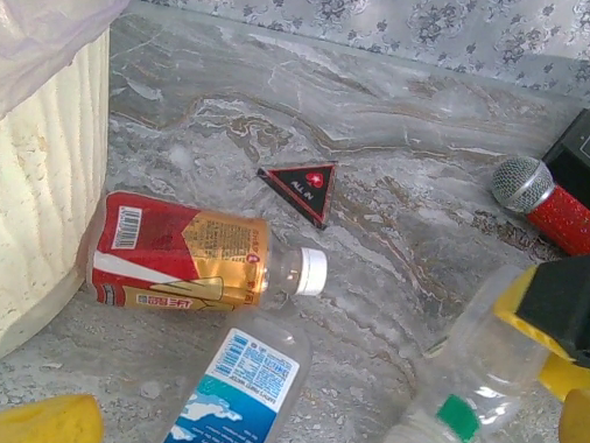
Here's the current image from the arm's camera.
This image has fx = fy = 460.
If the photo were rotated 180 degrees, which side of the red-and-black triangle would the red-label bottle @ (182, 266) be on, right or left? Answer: right
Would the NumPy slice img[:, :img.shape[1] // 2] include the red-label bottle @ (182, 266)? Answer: yes
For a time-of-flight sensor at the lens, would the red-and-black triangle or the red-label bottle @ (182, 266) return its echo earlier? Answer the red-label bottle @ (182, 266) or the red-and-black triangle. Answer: the red-label bottle
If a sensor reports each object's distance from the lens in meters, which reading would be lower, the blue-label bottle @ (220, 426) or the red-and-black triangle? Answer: the blue-label bottle
